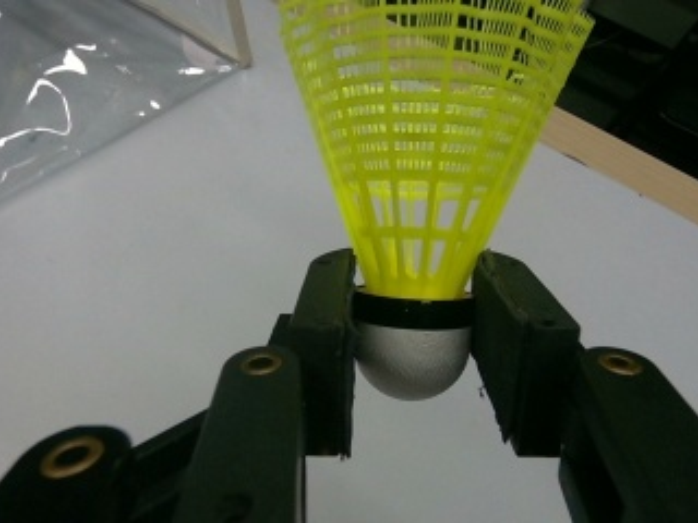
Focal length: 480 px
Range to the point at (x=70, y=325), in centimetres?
In camera coordinates, the point at (x=70, y=325) has a depth of 24.7 centimetres.
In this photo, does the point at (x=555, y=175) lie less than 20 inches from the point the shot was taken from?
yes
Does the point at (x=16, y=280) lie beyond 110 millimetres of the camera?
yes
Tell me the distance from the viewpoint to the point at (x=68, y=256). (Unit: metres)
The estimated depth of the point at (x=68, y=256) from the camera is 0.269 metres.
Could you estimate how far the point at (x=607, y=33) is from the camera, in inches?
The camera is separated from the point at (x=607, y=33) by 61.1 inches.
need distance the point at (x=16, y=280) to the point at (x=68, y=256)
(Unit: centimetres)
Going straight from the point at (x=16, y=280) to the point at (x=68, y=256) covers 2.7 centimetres.
